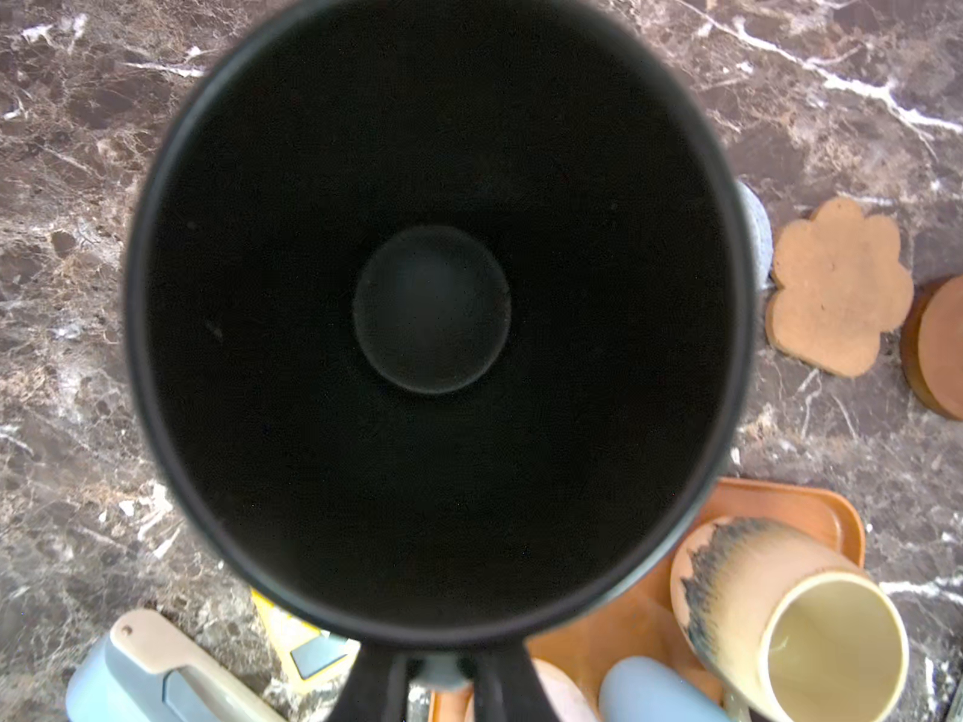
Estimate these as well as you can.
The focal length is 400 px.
The flower-shaped coaster seen at (x=841, y=299) less wide than 9 in? Answer: yes
